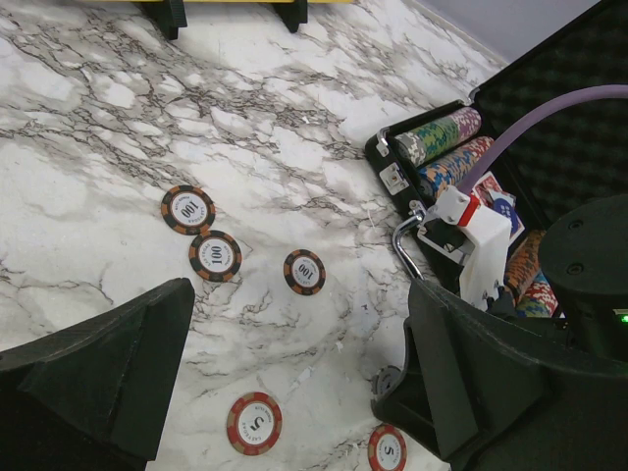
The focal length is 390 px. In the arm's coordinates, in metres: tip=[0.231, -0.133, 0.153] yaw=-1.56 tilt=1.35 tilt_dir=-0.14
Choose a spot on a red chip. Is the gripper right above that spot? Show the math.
Red chip: pixel (387, 444)
Going straight down, the gripper lands at: (192, 343)
Gap right in the image ≈ 0.166 m
Gap up in the image ≈ -0.067 m
Image right, in the arm's axes = (cos(yaw), sin(yaw)) = (cos(-1.56), sin(-1.56)) = (0.011, -1.000)
Image up, in the arm's axes = (-sin(yaw), cos(yaw)) = (1.000, 0.011)
Move = gap right × image right + gap up × image up = 0.166 × (0.011, -1.000) + (-0.067) × (1.000, 0.011) = (-0.065, -0.167) m
Target = tip + move = (0.231, -0.133) + (-0.065, -0.167) = (0.166, -0.300) m
Length of the move = √((-0.065)² + (-0.167)²) = 0.179 m
Lined up (within 0.02 m)? 0.179 ≥ 0.02, so no
